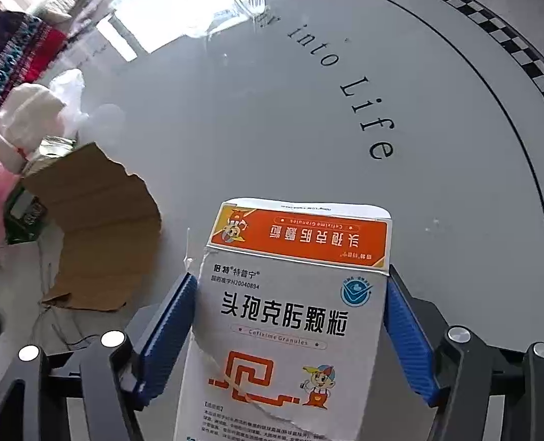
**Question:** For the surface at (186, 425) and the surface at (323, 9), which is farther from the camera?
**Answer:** The surface at (323, 9).

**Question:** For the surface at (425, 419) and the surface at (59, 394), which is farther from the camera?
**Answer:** The surface at (425, 419).

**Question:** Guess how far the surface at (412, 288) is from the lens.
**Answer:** 4.5 inches.

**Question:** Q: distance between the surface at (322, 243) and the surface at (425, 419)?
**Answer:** 3.3 inches.

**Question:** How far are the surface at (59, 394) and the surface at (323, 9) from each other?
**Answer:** 10.3 inches.

